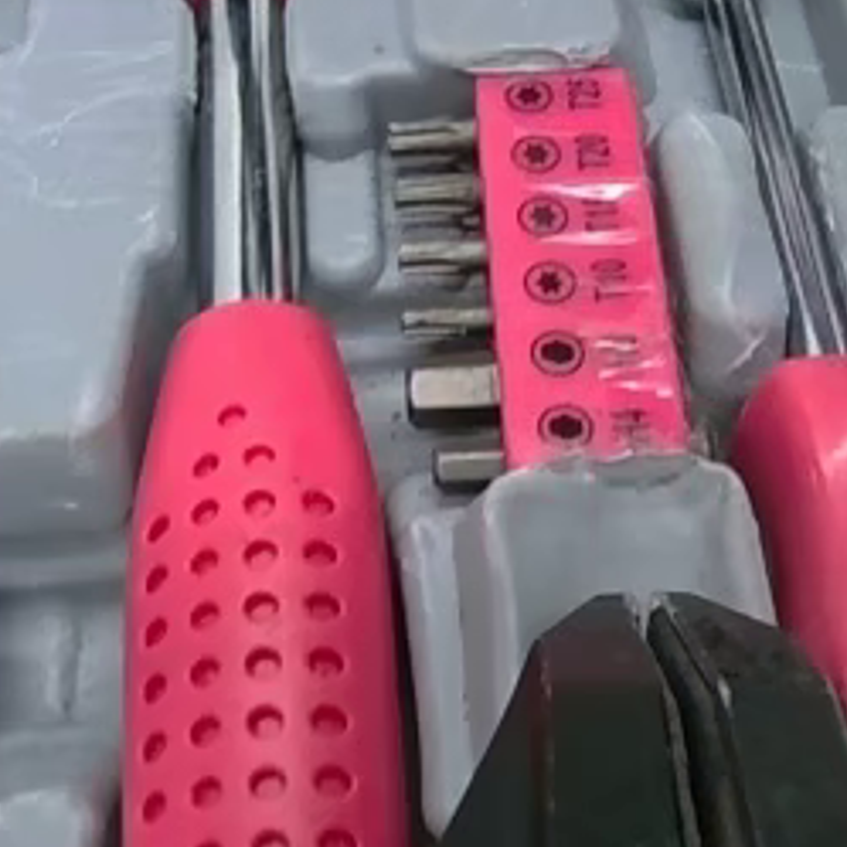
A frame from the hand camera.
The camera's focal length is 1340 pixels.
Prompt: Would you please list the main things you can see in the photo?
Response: There are pink-handled tools with metal shafts, a pink strip holding metal bits, a grey moulded tray and dark tapered jaws.

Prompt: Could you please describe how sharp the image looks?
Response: The image is somewhat soft and blurry, with some fine details hard to read.

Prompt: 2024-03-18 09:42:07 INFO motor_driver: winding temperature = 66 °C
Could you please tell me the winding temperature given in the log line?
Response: 66 °C

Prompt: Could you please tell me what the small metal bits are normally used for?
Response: Driving screws

